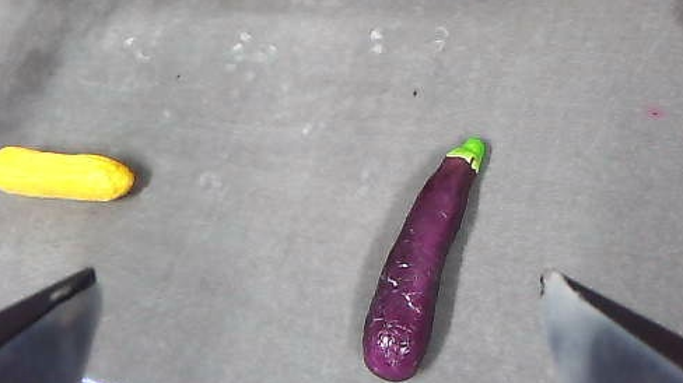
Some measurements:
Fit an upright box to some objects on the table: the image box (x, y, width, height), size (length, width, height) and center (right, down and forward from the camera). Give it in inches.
1. purple eggplant: [362, 138, 124, 244], [6.3, 1.3, 1.5], [2.1, 1.4, 15.4] in

